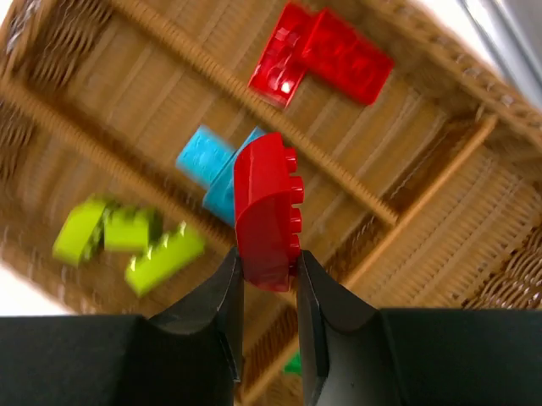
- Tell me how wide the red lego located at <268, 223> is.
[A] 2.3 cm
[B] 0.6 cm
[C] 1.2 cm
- A
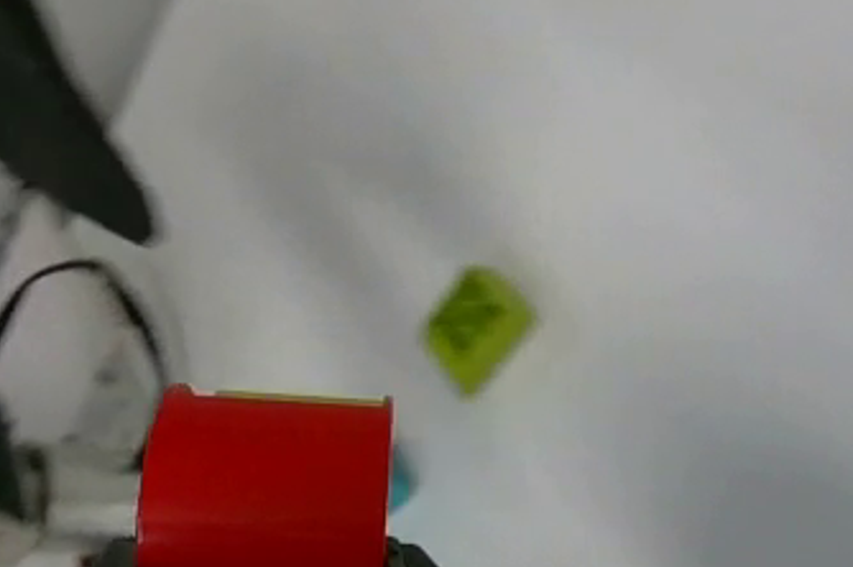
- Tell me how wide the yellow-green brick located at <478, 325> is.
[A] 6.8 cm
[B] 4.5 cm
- B
